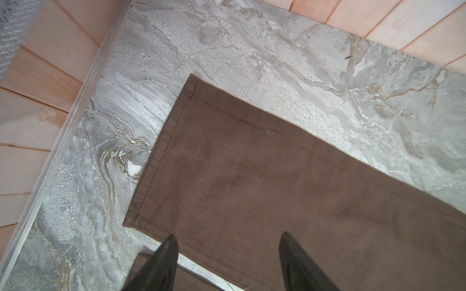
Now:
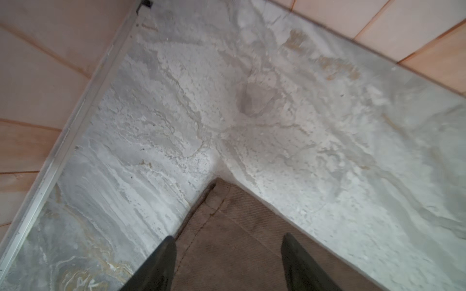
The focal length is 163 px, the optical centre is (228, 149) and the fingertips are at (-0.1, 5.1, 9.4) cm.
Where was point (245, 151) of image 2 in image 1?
[205, 63]
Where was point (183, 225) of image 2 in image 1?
[173, 107]
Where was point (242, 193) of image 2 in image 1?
[206, 84]
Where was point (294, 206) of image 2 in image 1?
[237, 88]
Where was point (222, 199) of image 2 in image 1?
[195, 85]
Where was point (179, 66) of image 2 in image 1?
[161, 22]
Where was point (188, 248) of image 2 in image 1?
[179, 118]
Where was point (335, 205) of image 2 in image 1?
[259, 84]
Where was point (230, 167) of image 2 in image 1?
[198, 73]
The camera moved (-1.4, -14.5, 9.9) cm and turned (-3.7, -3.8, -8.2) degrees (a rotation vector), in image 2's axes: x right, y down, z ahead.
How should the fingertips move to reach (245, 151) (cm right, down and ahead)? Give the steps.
Match in image 1: (205, 63)
Lens distortion: small, but non-square pixels can throw off triangulation
Depth: about 14.7 cm
Right of the camera = (x - centre x) * depth / focal length = (245 - 228) * 14.7 / 163 = 1.5 cm
Down from the camera = (y - centre y) * depth / focal length = (151 - 149) * 14.7 / 163 = 0.2 cm
Offset = (right, down, depth) - fingertips = (1.5, 0.2, 14.7) - (-0.1, 5.1, 9.4) = (1.6, -4.9, 5.3) cm
Between the fingers? no
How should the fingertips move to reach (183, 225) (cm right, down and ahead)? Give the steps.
Match in image 1: (173, 107)
Lens distortion: small
Corrected for the turn = (173, 107) rotated by (3.7, 3.8, 8.2) degrees = (191, 90)
Shift in y = 90 - 225 = -135 px
Pixels from centre = 90 - 149 = -59 px
Depth = (focal length * move down - pixels from centre * move ahead) / shift = (163 * (-14.5) - (-59) * 9.9) / (-135) = (-2363.5 - (-584.1)) / (-135) = -1779.4 / (-135) = 13.2 cm
Right of the camera: about -3.6 cm
Down from the camera: about 5.7 cm
Offset = (right, down, depth) - fingertips = (-3.6, 5.7, 13.2) - (-0.1, 5.1, 9.4) = (-3.5, 0.6, 3.8) cm
Between the fingers? no
